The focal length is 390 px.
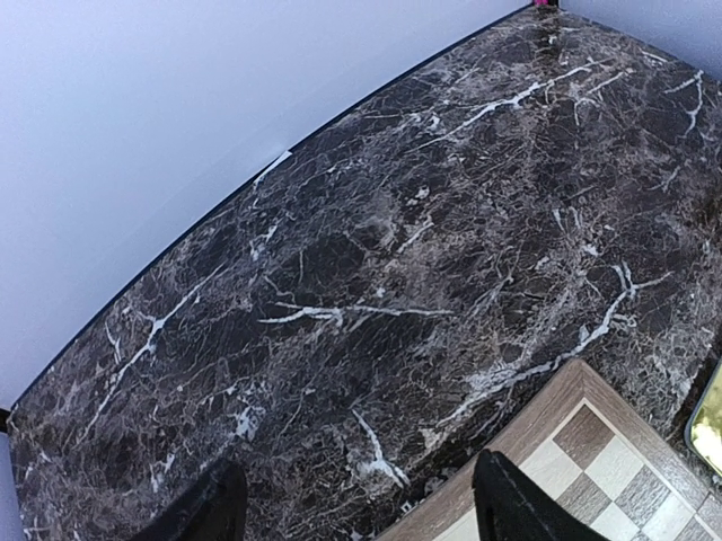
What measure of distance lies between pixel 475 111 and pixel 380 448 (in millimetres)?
359

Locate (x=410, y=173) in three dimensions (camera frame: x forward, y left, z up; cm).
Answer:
(37.9, -5.9, 10.0)

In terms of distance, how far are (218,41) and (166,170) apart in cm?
15.7

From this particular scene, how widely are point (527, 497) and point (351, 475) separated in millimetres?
218

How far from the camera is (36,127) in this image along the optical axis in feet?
0.91

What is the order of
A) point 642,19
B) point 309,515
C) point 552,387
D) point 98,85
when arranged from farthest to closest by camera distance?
1. point 642,19
2. point 98,85
3. point 309,515
4. point 552,387

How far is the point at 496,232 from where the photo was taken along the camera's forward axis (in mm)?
317

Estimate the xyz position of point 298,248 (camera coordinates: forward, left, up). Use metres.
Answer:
(0.374, 0.052, 0.023)

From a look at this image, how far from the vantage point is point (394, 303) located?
1.030ft

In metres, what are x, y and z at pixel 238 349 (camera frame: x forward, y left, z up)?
(0.337, 0.103, -0.071)

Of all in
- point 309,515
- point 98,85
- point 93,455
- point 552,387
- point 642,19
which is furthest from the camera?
point 642,19

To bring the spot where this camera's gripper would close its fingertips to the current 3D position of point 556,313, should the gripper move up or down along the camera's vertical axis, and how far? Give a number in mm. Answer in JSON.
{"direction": "up", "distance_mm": 22}

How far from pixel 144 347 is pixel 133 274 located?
0.396 feet

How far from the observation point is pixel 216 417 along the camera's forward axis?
1.017 feet

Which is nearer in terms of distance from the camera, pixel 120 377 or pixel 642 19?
pixel 120 377

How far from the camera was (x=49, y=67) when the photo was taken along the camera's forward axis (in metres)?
0.25

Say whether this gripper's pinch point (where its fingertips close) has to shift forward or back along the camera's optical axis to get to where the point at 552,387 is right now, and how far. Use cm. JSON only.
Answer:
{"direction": "forward", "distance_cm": 11.9}

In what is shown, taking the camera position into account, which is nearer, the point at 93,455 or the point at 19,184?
the point at 19,184

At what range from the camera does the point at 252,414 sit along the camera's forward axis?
302 millimetres

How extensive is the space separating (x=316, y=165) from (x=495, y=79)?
0.816ft

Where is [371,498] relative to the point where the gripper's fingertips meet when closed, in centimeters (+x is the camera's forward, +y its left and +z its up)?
(15.0, -1.2, -10.7)

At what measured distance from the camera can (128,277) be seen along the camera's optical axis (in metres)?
0.45

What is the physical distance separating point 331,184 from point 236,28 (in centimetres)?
20.3

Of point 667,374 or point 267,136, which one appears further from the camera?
point 267,136

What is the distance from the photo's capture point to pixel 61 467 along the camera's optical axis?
33.0 cm

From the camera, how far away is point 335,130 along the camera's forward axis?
45.0 centimetres

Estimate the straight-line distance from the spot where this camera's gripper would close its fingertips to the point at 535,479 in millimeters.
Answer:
160
